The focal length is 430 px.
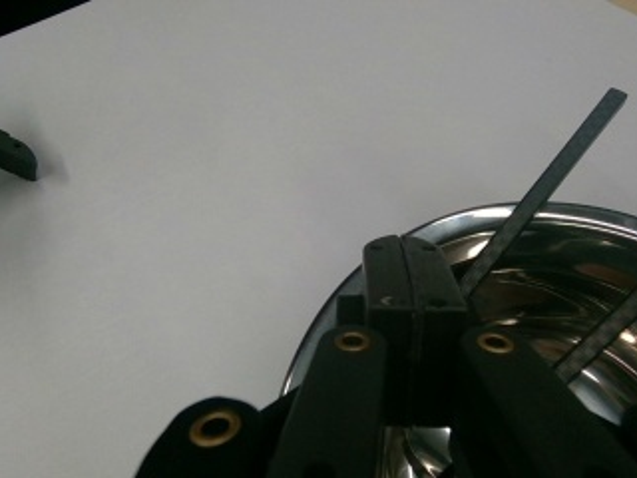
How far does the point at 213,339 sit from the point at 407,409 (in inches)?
4.63

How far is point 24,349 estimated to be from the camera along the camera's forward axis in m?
0.19

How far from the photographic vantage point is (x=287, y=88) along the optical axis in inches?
9.88

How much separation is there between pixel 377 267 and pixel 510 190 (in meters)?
0.13

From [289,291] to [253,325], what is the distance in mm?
20

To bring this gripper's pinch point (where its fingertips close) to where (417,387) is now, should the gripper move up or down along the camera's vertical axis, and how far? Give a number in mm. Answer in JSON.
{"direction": "down", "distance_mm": 20}

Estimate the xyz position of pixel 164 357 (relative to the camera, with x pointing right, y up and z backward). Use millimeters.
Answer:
(-61, -47, -179)

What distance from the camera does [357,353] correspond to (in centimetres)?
6.7

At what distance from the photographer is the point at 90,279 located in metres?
0.21

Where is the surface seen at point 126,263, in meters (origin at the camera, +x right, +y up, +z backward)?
(-0.088, -0.011, -0.207)

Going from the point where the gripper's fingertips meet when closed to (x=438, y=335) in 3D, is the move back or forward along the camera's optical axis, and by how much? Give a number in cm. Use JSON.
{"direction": "back", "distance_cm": 3.7}

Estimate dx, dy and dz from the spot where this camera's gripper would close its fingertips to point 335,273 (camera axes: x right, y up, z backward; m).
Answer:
(-0.011, -0.008, -0.072)

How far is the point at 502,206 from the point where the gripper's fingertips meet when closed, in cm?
4.3

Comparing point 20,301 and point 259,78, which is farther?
point 259,78

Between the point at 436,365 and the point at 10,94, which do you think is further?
the point at 10,94

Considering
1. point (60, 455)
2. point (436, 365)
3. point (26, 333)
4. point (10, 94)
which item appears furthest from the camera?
point (10, 94)

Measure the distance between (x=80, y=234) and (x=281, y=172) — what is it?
0.337 ft

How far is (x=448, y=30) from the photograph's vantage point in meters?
0.25

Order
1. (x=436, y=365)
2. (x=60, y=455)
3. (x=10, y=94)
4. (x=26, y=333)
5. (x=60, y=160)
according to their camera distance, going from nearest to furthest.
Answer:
(x=436, y=365) < (x=60, y=455) < (x=26, y=333) < (x=60, y=160) < (x=10, y=94)

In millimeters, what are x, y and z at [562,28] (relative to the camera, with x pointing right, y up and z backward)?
(141, 122, -238)

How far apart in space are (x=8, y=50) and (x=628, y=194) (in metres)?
0.40

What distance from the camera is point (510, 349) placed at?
66mm

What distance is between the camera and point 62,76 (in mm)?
296

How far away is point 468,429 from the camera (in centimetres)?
6.6

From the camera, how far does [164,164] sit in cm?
23.6

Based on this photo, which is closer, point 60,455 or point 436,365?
point 436,365

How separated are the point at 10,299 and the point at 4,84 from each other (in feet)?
0.57
